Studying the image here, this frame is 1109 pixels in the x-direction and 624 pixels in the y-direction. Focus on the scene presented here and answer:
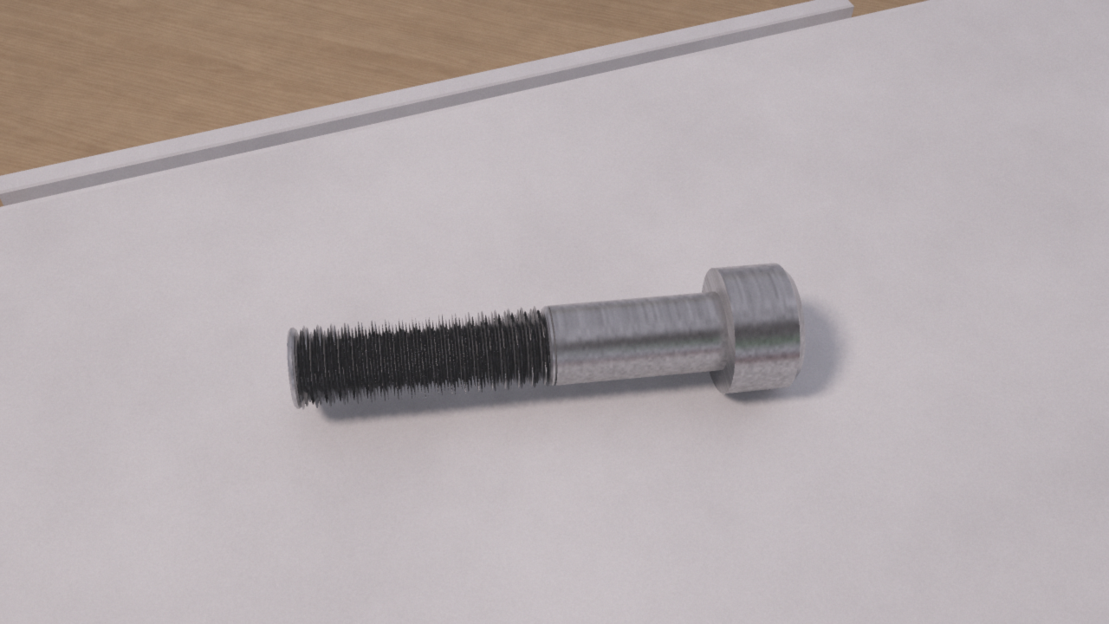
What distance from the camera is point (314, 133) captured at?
0.548 metres

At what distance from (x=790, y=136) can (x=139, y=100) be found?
246.7 centimetres

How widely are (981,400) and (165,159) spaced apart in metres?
0.381

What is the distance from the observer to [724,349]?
27.4 centimetres

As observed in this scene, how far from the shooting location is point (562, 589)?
0.252m

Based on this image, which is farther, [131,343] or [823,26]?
[823,26]

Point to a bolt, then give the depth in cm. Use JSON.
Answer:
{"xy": [573, 343], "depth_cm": 26.9}

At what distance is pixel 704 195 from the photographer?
338 millimetres

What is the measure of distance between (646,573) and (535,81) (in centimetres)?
36.7

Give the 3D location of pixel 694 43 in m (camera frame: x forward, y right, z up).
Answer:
(0.600, 0.073, 0.140)

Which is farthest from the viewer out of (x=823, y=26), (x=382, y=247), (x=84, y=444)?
(x=823, y=26)

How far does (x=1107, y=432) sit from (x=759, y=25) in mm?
373

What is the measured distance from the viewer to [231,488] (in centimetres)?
26.6

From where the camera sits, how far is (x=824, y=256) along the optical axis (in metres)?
0.323

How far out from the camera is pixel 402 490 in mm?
268

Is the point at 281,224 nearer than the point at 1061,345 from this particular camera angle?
No

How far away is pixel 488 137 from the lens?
1.156 feet

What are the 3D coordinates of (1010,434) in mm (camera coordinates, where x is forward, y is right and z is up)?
(284, 113, -30)
